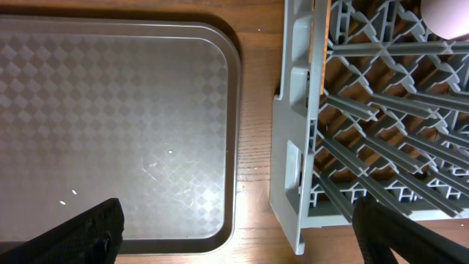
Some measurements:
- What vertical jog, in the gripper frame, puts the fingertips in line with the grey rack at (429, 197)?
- Go 10.7 cm down.
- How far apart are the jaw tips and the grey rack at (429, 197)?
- The gap is 28.3 cm.
